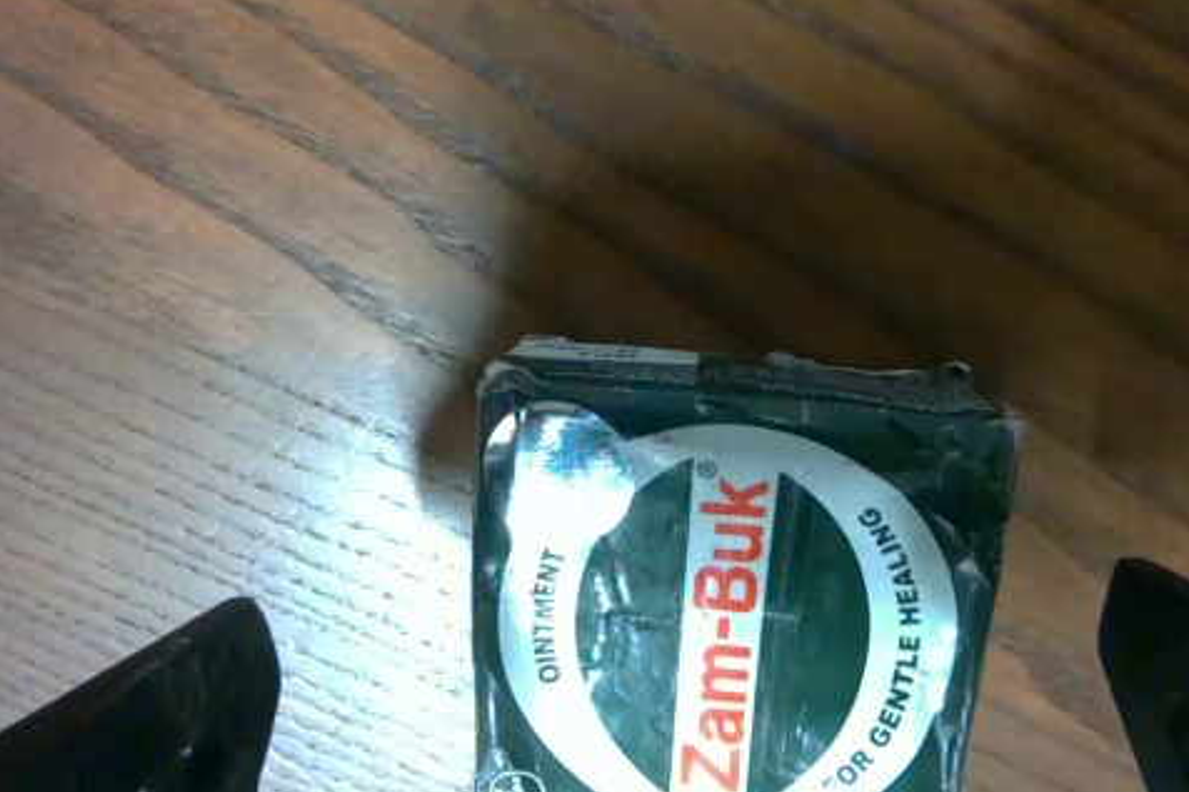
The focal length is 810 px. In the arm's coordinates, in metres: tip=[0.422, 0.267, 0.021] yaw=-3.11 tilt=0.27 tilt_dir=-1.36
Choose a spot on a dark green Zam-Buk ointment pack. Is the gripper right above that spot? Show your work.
Dark green Zam-Buk ointment pack: pixel (738, 588)
Spot straight below the gripper: (665, 654)
Error right in the picture ≈ 0.008 m
Error up in the picture ≈ 0.009 m
Picture right, in the arm's axes = (cos(yaw), sin(yaw)) = (cos(-3.11), sin(-3.11)) = (-1.000, -0.032)
Picture up, in the arm's axes = (-sin(yaw), cos(yaw)) = (0.032, -1.000)
Move = error right × picture right + error up × picture up = 0.008 × (-1.000, -0.032) + 0.009 × (0.032, -1.000) = (-0.008, -0.009) m
Target = tip + move = (0.422, 0.267) + (-0.008, -0.009) = (0.414, 0.258) m
Distance to move = √((-0.008)² + (-0.009)²) = 0.012 m
Lined up (within 0.02 m)? 0.012 < 0.02, so yes
